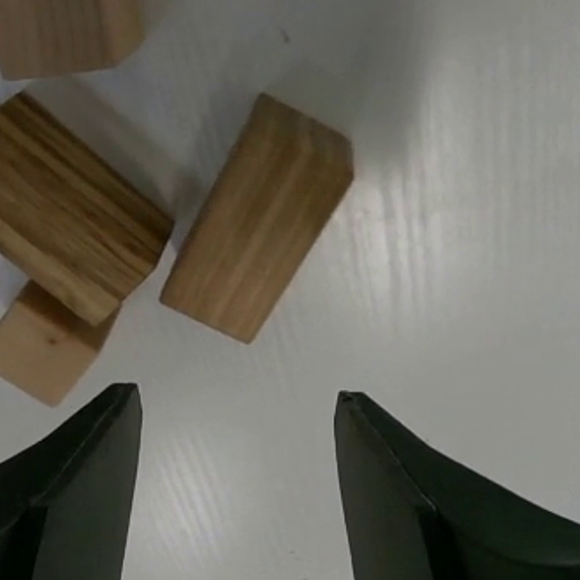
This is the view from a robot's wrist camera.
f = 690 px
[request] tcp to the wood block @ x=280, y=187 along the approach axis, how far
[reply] 5cm in the pointing direction.
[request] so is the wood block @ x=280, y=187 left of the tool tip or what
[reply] nope
